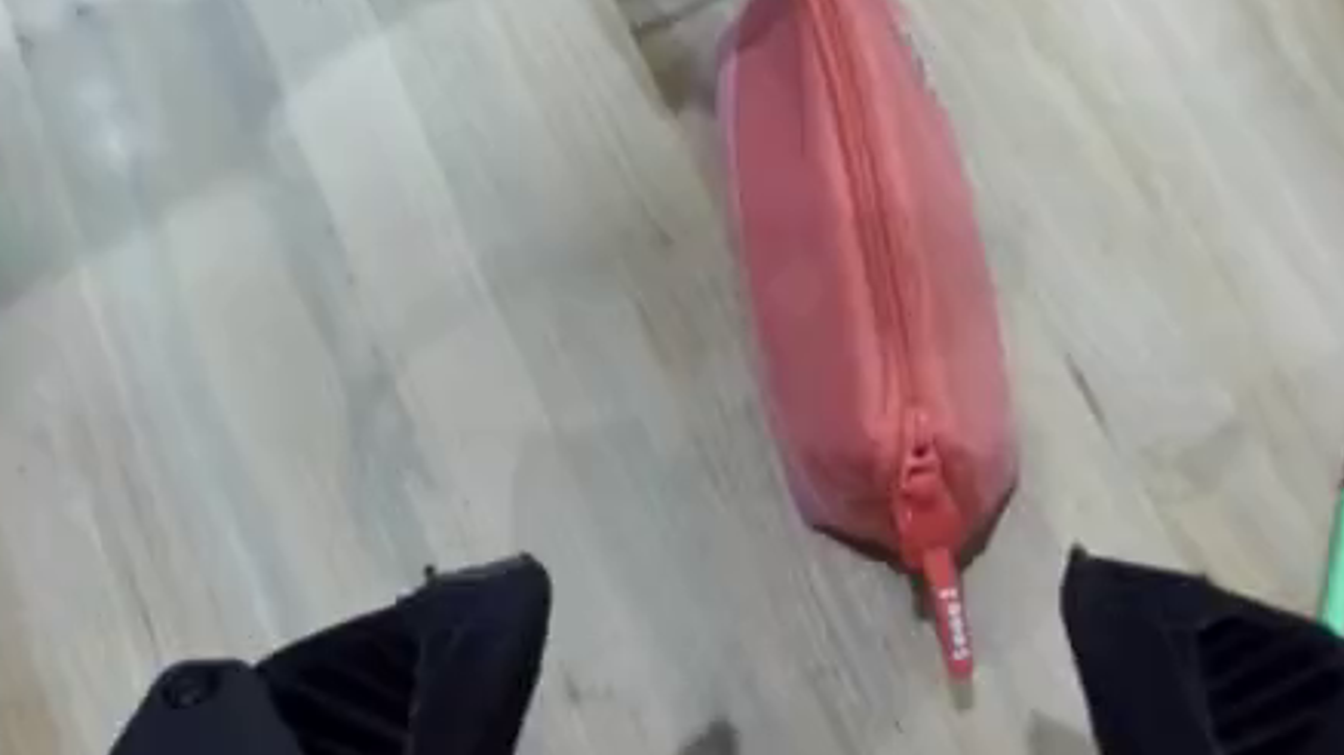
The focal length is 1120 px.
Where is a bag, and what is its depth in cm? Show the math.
Location: (845, 182)
Edges: (762, 344), (992, 302)
Span in pixels = sqrt((992 - 762)^2 + (344 - 302)^2) = 234 px
Physical span ≈ 7.6 cm
Depth = focal length * physical span / span in pixels = 1120 * 7.6 / 234 = 36.4 cm
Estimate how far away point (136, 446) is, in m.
0.41
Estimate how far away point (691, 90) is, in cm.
44.4
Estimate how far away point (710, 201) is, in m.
0.43
